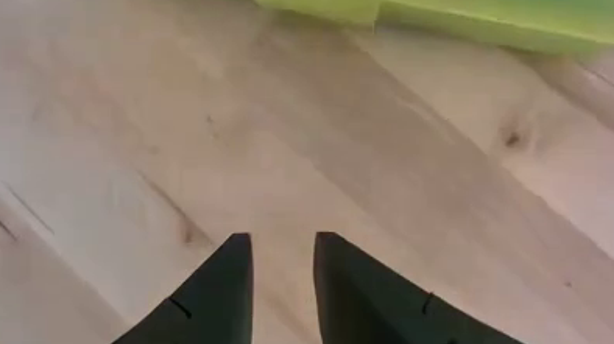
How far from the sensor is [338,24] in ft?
0.623

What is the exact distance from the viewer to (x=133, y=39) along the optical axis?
0.625 ft

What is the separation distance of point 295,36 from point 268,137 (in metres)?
0.039

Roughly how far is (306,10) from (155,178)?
84mm

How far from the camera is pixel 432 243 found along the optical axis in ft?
0.610

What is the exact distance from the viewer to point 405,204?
0.187 m

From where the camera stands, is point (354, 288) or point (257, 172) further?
point (257, 172)

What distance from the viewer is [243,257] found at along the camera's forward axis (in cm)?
9.2

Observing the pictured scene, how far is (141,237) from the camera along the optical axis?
187mm

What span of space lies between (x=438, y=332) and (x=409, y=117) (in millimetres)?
129

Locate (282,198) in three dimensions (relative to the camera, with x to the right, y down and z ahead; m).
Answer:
(-0.009, 0.010, 0.187)

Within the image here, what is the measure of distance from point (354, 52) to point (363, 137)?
0.104 ft

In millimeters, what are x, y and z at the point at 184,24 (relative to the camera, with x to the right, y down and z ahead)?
(-47, -57, 191)

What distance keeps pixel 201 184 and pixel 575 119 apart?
0.134 meters

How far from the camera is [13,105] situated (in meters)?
0.190

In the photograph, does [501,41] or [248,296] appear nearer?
[248,296]

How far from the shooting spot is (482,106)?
0.617ft

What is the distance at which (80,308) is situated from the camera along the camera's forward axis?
7.32 inches

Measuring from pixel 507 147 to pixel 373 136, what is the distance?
4.6 cm

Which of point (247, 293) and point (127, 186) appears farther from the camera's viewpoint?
point (127, 186)

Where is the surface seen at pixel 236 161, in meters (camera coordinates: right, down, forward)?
(-0.027, -0.004, 0.188)
